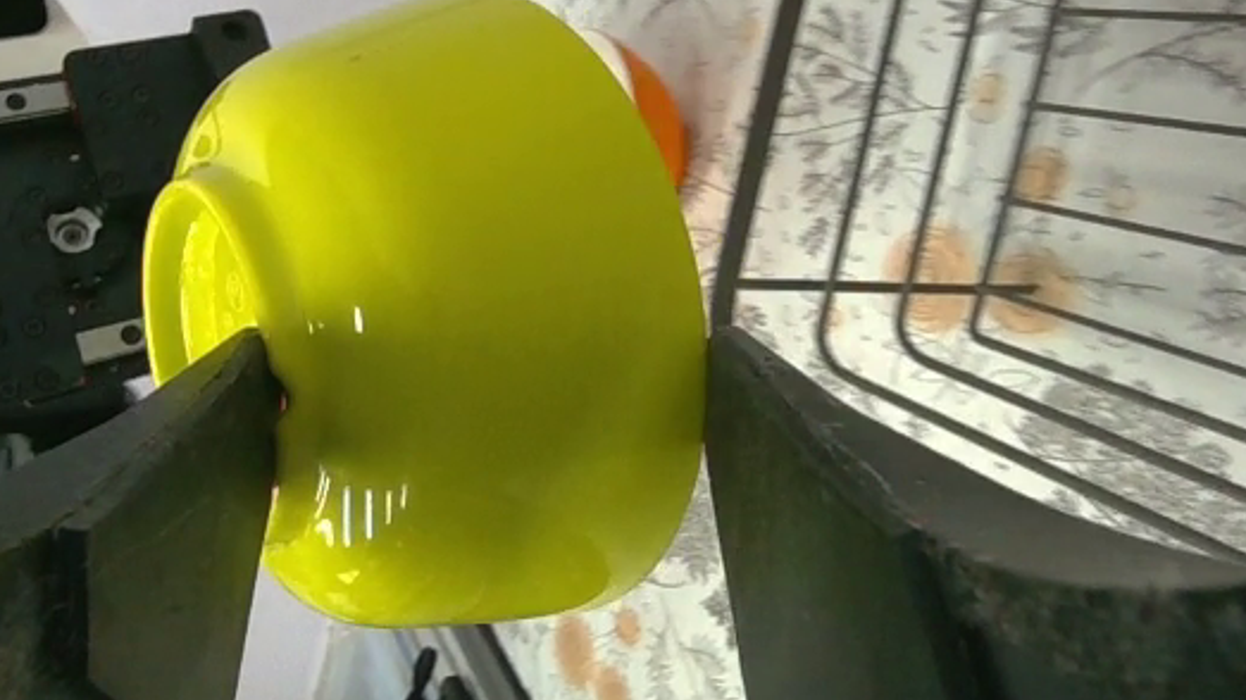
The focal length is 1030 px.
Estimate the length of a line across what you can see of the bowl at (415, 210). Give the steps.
True size ≈ 8.8 cm
Opposite edges: (330, 32), (525, 615)
Size in the image = √((525 - 330)² + (615 - 32)²) = 615 px
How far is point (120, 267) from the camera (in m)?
0.299
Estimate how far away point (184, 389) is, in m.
0.113
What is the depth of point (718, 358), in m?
0.134
